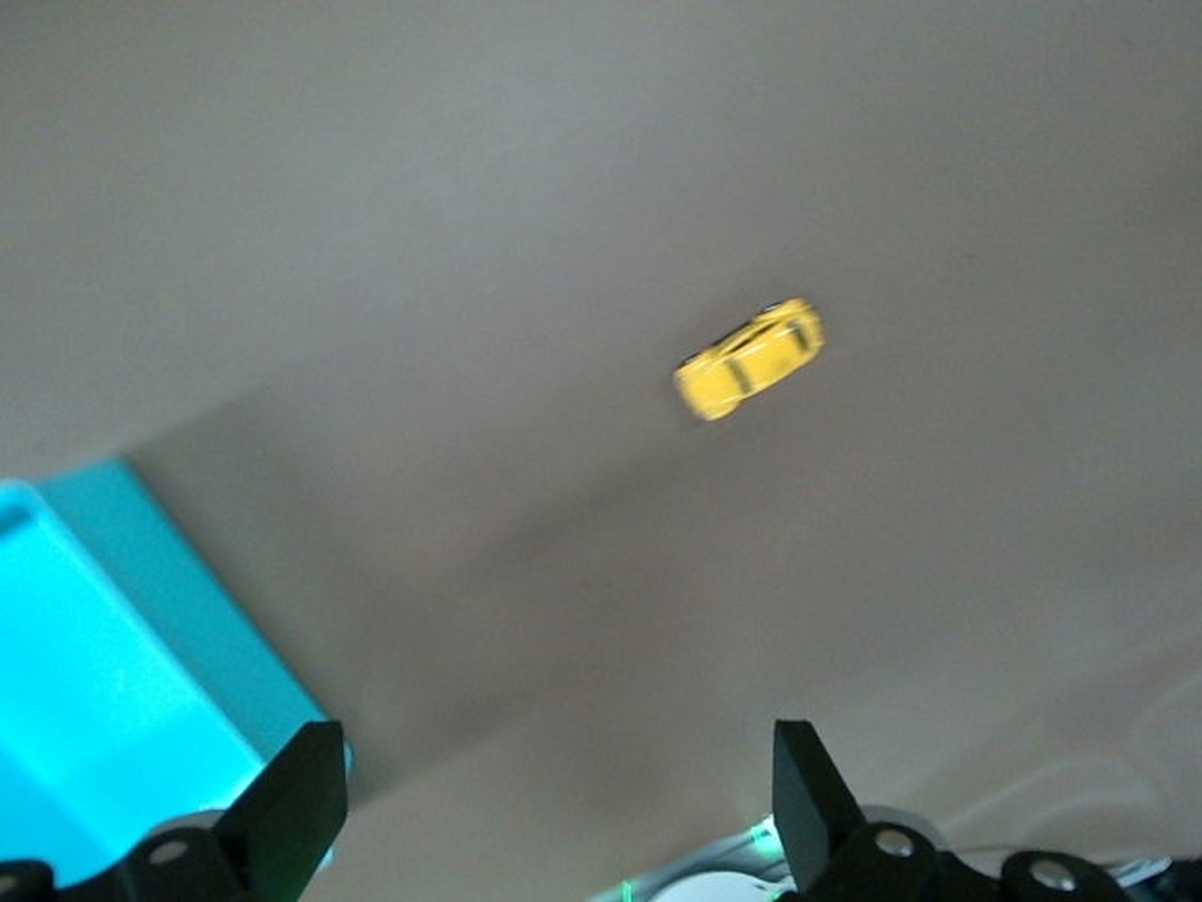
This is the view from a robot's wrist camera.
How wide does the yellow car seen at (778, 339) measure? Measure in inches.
Measured across, the yellow car seen at (778, 339) comes to 1.8 inches.
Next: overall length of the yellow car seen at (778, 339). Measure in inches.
The true length of the yellow car seen at (778, 339), not its pixel size, is 4.4 inches.
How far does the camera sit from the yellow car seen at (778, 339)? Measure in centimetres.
Measured from the camera, the yellow car seen at (778, 339) is 49.6 centimetres away.
